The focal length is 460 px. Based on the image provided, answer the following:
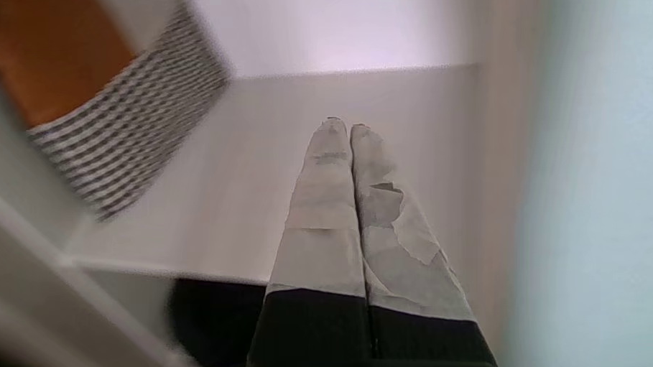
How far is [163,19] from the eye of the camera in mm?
801

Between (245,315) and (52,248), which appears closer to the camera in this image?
(52,248)

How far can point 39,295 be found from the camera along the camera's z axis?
77.4 centimetres

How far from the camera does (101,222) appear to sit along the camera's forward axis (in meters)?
0.809

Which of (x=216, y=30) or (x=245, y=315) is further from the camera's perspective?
(x=245, y=315)

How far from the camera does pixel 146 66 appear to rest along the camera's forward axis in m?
0.778

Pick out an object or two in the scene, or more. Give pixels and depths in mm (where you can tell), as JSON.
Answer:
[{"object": "door", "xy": [646, 153]}, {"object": "bag", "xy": [212, 324], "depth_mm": 1073}]

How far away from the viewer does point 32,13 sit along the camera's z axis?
0.593 meters

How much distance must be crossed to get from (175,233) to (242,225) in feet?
0.385

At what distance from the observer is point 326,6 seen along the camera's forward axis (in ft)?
2.706

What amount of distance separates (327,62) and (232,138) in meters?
0.246

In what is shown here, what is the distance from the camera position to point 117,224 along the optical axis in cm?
80.0

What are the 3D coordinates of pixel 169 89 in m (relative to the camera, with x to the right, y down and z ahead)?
(-0.292, -0.174, 0.831)

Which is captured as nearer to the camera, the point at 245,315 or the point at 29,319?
the point at 29,319

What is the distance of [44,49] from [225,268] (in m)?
0.408

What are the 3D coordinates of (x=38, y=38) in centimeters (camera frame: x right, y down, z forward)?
(-40.0, -20.1, 60.5)

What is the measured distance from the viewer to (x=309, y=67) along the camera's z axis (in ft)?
3.087

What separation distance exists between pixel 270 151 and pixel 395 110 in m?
0.253
